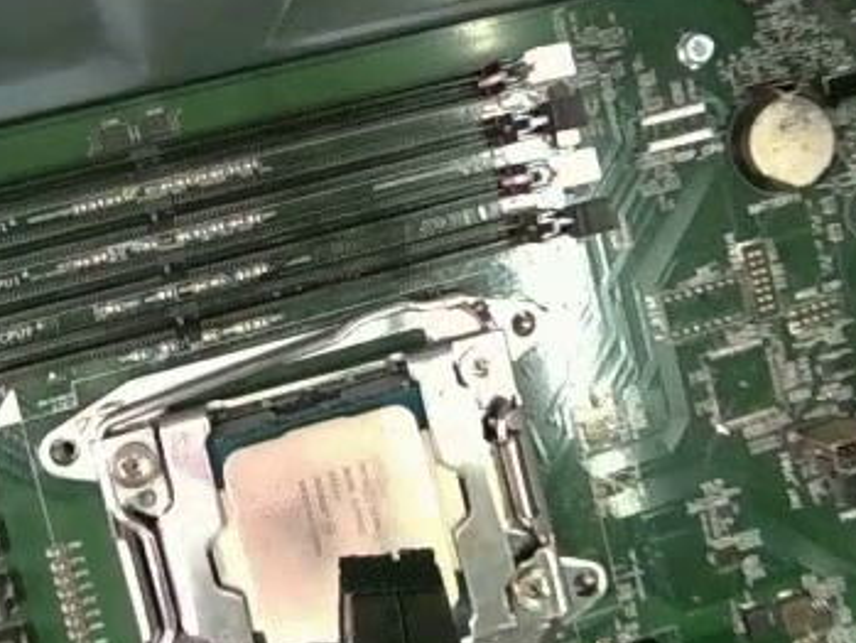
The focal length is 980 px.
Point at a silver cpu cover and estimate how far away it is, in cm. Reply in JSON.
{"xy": [386, 442], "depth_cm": 18.8}
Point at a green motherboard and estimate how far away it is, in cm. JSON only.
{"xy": [741, 327], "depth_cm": 20.9}
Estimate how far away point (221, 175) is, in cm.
19.0
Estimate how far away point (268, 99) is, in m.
0.192
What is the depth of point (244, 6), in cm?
14.7
